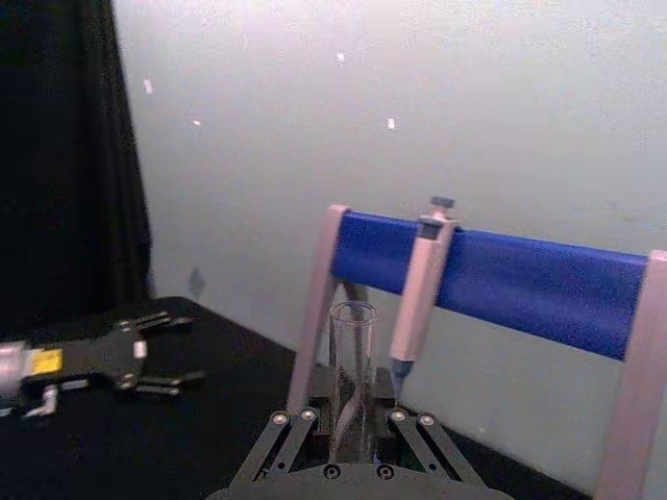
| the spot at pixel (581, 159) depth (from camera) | 0.365 meters. |
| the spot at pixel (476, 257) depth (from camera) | 0.327 meters. |
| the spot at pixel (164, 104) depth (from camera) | 0.825 meters. |
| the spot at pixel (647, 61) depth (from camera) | 0.323 meters. |
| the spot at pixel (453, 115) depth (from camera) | 0.436 meters. |
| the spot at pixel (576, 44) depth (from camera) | 0.352 meters. |
